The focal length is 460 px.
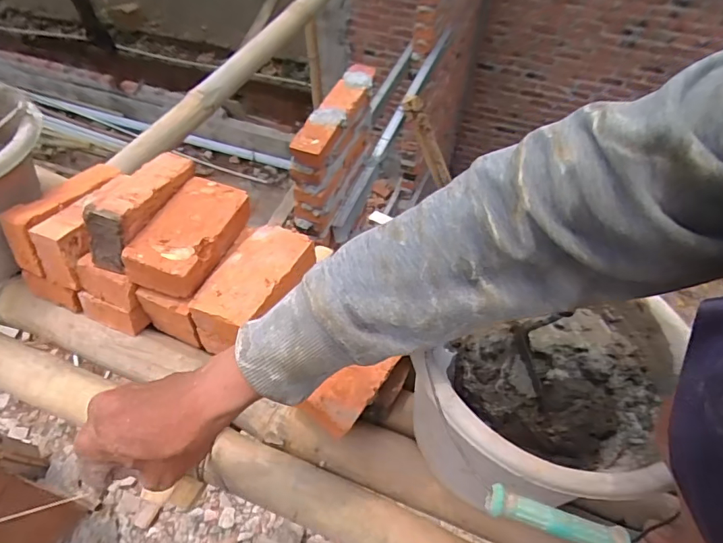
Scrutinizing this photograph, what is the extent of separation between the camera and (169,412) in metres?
0.321

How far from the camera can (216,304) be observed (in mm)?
513

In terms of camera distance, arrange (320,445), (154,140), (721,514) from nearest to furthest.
(721,514) < (320,445) < (154,140)

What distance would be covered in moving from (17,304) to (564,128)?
69.3 centimetres

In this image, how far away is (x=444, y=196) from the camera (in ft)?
0.961

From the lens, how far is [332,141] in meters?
1.192

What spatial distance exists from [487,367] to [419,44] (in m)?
1.842

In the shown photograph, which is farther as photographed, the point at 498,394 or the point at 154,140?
the point at 154,140

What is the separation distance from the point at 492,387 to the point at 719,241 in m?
0.276

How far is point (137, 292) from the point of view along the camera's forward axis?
54.2cm

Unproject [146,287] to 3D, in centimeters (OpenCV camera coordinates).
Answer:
(-24.9, 1.8, 53.5)

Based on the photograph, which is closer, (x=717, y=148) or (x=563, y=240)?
(x=717, y=148)

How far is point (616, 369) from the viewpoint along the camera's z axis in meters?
0.452

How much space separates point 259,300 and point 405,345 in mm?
250

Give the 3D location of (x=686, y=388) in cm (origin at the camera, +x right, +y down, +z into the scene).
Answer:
(14.6, 5.3, 20.8)

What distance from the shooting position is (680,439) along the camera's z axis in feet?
0.682

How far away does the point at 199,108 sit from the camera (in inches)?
42.28

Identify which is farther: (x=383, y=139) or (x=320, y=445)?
(x=383, y=139)

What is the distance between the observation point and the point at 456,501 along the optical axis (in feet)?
1.588

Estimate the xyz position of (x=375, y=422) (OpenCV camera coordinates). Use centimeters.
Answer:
(1.7, 18.4, 56.1)

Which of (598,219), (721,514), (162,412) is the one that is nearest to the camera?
(721,514)

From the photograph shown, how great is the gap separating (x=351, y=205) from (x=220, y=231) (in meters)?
0.956

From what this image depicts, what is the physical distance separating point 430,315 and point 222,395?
0.499 ft
